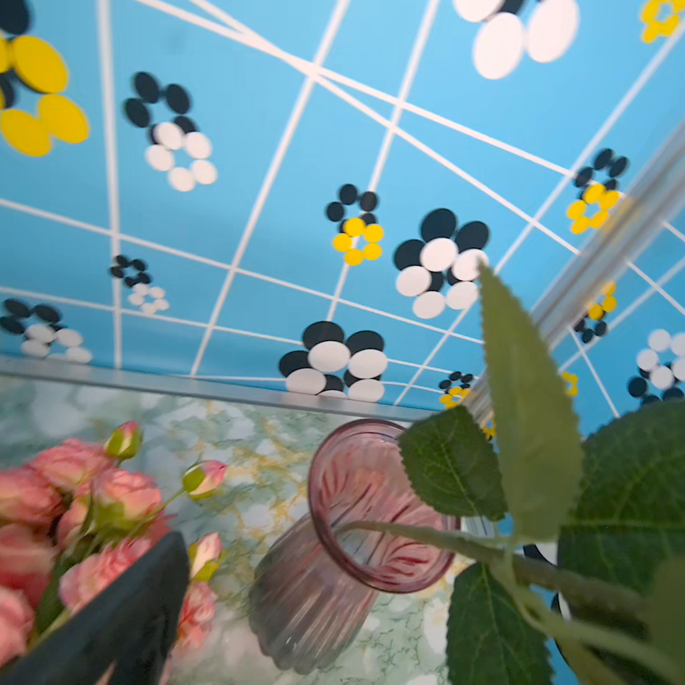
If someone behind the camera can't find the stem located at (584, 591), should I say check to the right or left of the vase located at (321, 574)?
Right
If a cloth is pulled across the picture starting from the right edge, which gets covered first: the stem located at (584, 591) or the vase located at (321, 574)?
The stem
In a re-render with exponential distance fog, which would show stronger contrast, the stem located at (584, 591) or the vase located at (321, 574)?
The stem
